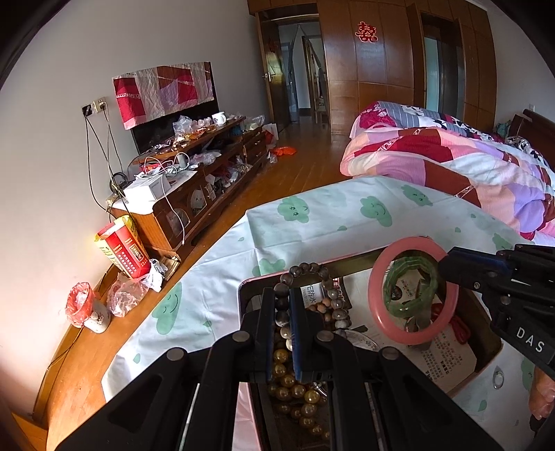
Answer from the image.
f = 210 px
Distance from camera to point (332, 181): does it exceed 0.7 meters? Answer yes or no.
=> yes
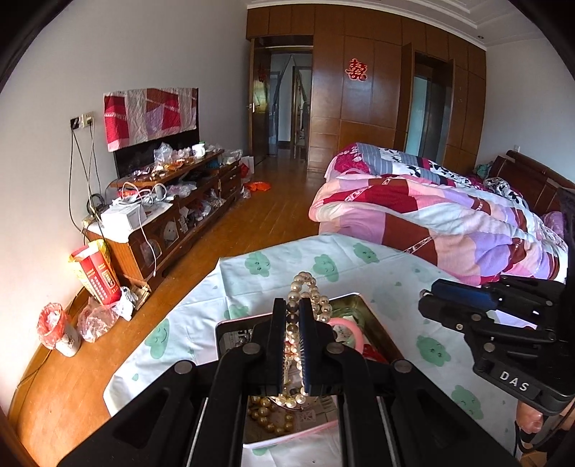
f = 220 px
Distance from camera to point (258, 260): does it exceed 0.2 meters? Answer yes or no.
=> yes
